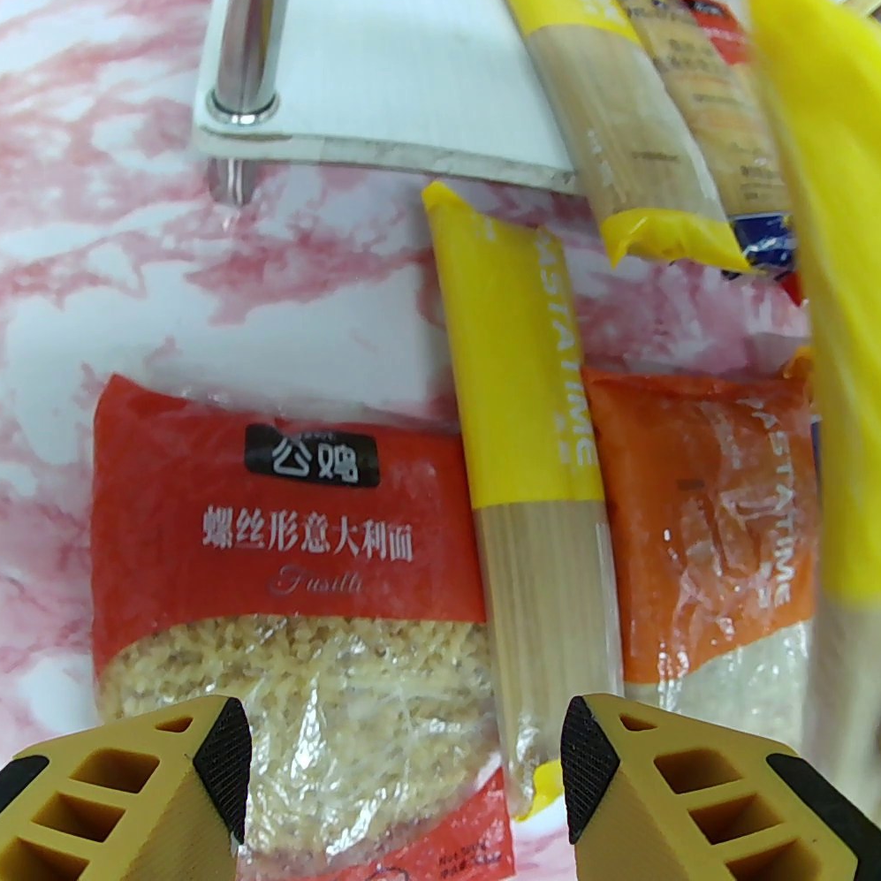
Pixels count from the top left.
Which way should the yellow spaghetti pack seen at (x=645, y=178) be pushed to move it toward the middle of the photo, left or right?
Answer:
left
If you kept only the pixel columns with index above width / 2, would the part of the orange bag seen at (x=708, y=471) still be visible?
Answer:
yes
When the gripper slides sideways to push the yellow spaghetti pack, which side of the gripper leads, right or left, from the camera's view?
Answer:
right
